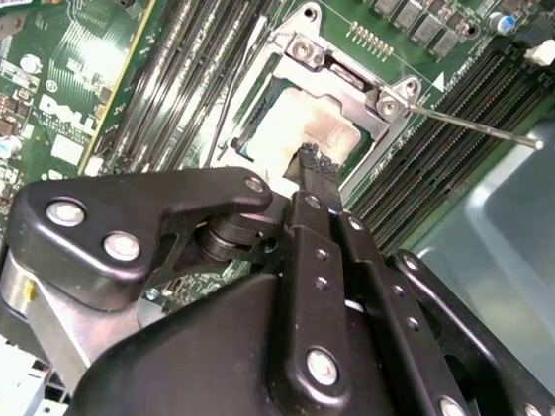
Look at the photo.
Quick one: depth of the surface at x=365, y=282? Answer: 9.8 centimetres
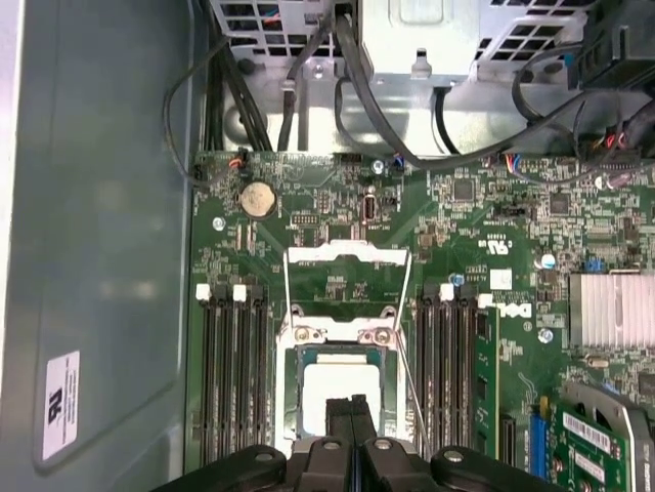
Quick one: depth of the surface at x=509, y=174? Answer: 24.4 centimetres
